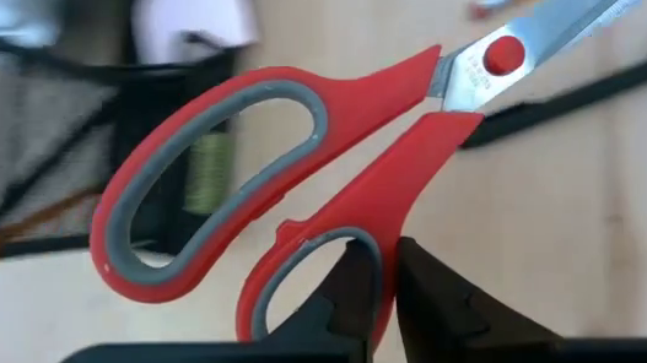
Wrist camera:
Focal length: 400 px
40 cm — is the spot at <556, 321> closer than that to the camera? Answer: yes
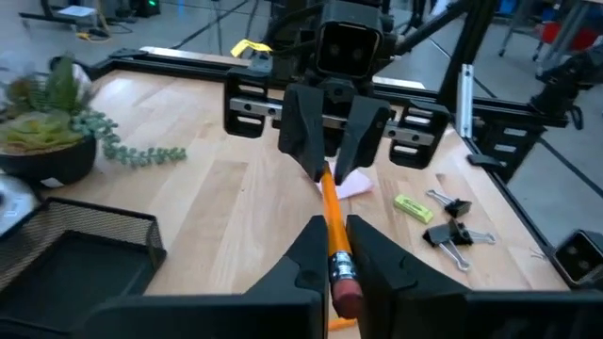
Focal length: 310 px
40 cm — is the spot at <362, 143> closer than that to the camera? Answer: yes
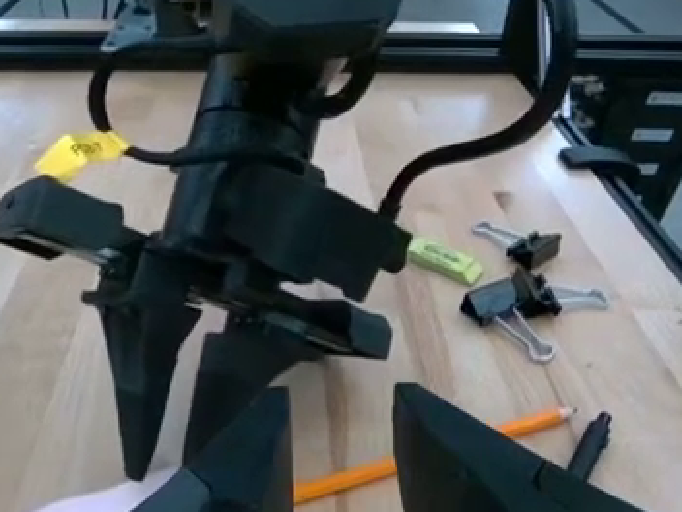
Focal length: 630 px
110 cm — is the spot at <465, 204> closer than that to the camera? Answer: yes
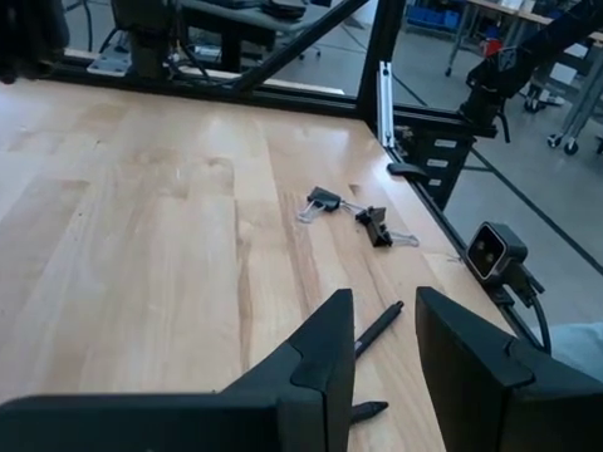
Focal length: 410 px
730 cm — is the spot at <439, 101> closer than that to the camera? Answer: yes
